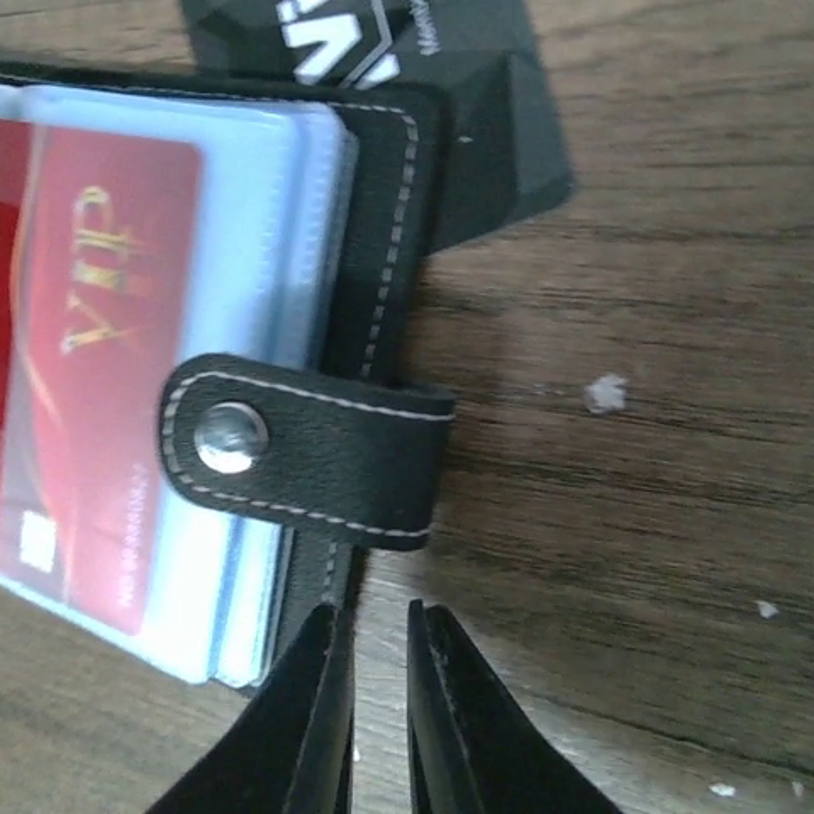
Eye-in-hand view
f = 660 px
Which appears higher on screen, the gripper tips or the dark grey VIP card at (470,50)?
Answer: The dark grey VIP card at (470,50) is higher in the frame.
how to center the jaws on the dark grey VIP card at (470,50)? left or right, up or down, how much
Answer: The end effector points straight at the dark grey VIP card at (470,50) after shifting 1.3 cm right and 7.8 cm up.
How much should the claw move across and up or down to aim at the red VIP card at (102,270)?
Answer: Lining the jaws up with the red VIP card at (102,270) requires a translation of 4.7 cm left and 4.5 cm up.
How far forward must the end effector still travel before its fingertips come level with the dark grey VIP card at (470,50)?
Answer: The remaining forward travel before the fingers are even with the dark grey VIP card at (470,50) is 3.6 cm.
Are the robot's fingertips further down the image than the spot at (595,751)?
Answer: No.
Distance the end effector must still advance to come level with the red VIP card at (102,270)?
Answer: The fingertips would come level with the red VIP card at (102,270) after a forward move of 3.8 cm.
